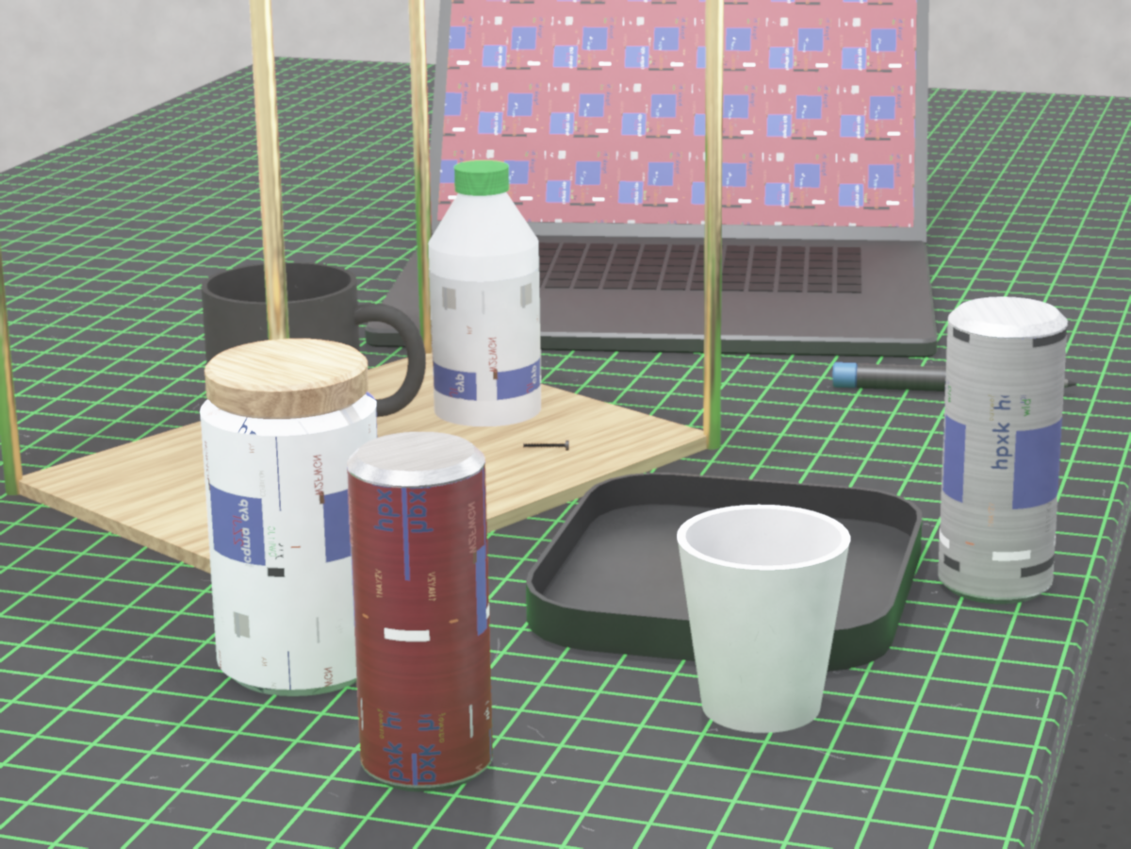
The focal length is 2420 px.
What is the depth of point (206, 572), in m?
1.17
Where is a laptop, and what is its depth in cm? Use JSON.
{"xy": [638, 169], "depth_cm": 171.8}
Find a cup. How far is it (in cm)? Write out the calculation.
Location: (762, 611)
Edge pixels: (763, 506), (763, 732)
Size in the image = 732 - 506 = 226 px
True size ≈ 9.7 cm
Distance from the camera = focal length * true size / size in the image = 2420 * 9.7 / 226 = 103.9 cm
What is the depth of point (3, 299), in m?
1.24
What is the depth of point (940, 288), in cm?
161.4
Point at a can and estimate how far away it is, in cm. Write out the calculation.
Location: (421, 609)
Edge pixels: (414, 432), (430, 791)
Size in the image = sqrt((430 - 414)^2 + (791 - 432)^2) = 359 px
True size ≈ 14.0 cm
Distance from the camera = focal length * true size / size in the image = 2420 * 14.0 / 359 = 94.4 cm
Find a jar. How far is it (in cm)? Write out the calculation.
Location: (284, 510)
Edge pixels: (288, 340), (288, 695)
Size in the image = 695 - 340 = 355 px
True size ≈ 15.1 cm
Distance from the camera = focal length * true size / size in the image = 2420 * 15.1 / 355 = 102.9 cm
